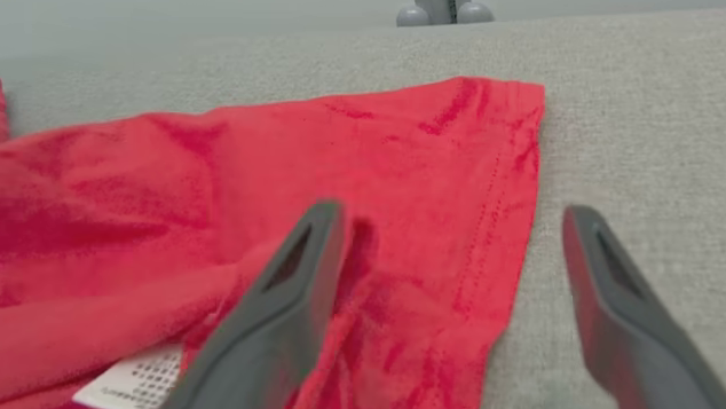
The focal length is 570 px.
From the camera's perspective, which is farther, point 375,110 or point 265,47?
point 265,47

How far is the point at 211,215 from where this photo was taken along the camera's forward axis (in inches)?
8.65

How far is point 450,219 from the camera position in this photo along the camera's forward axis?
0.186 metres

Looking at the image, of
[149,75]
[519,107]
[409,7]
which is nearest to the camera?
[519,107]

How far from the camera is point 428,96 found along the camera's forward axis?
231 millimetres

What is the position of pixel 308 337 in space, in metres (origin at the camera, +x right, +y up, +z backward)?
(-0.008, -0.020, -0.089)

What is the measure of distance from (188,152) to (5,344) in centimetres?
8.8

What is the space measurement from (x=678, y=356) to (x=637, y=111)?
0.177m

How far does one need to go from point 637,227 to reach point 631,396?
11.8 cm

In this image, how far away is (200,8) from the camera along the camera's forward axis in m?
0.710

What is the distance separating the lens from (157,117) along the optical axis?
24.2 centimetres

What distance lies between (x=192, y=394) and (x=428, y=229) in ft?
0.401

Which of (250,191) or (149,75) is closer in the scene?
(250,191)

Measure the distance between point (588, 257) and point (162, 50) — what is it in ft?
1.190

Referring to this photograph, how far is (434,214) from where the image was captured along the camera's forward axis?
0.190 m

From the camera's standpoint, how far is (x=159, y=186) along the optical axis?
0.738 ft

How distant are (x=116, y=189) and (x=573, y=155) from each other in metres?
0.173

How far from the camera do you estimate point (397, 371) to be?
15.2 cm

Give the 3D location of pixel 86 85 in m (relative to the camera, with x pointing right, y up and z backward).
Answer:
(-0.166, 0.073, -0.366)

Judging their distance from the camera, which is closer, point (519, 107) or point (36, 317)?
point (36, 317)

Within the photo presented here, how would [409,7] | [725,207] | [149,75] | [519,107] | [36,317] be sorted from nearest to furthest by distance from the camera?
[725,207], [36,317], [519,107], [149,75], [409,7]

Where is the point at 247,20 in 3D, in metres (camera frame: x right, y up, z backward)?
(-0.137, 0.224, -0.700)

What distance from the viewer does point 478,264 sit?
173 millimetres
